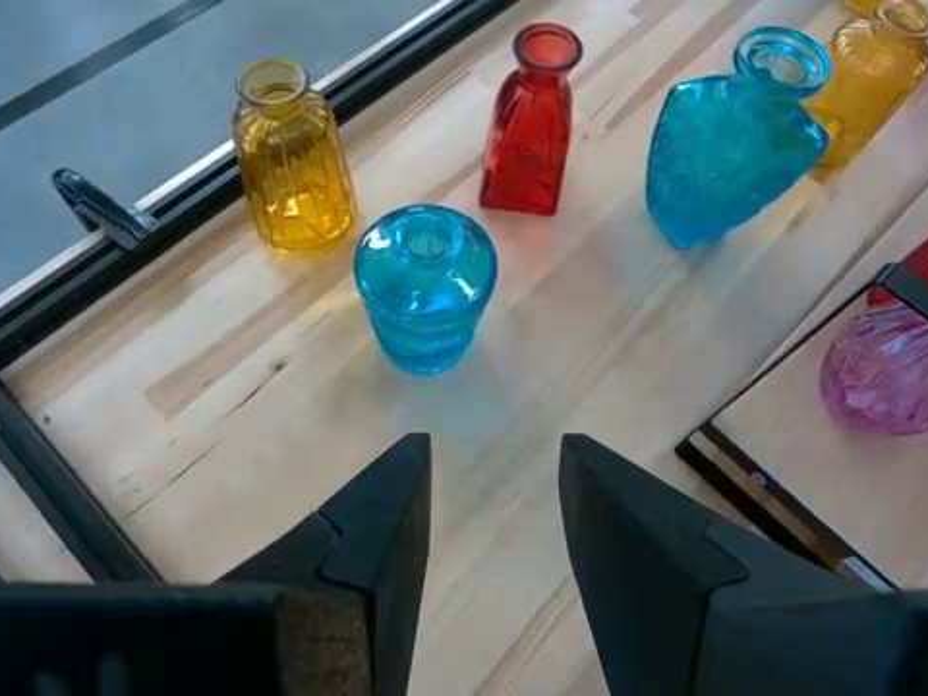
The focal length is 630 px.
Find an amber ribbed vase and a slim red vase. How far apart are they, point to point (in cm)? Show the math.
Amber ribbed vase: pixel (294, 157), depth ≈ 33.3 cm
Slim red vase: pixel (530, 118), depth ≈ 35.5 cm
Difference across the image ≈ 13.2 cm
Depth difference = 35.5 - 33.3 = 2.2 cm
Straight-line distance = √(difference across the image² + depth difference²) = √(13.2² + 2.2²) = 13.4 cm
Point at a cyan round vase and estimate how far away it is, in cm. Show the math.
Location: (426, 287)
Opposite edges: (358, 290), (492, 290)
Apparent size = 492 - 358 = 134 px
Physical size ≈ 6.3 cm
Depth = focal length · physical size / apparent size = 630 · 6.3 / 134 = 29.6 cm
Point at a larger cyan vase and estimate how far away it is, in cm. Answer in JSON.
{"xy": [733, 142], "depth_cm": 32.7}
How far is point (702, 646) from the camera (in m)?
0.06
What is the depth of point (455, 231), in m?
0.30
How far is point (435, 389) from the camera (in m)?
0.36
